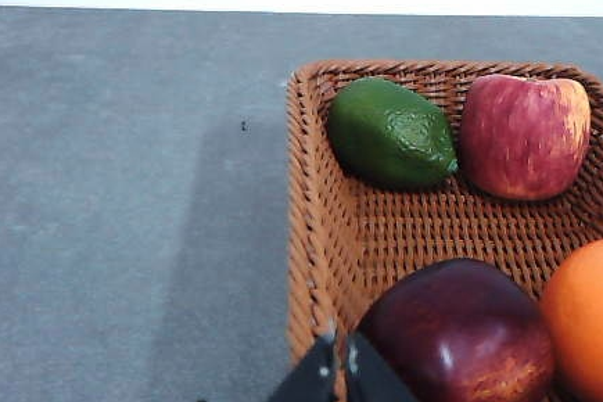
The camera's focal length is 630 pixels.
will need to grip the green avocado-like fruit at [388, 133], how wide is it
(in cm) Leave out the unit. 8.1
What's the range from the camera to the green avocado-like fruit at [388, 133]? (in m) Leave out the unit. 0.348
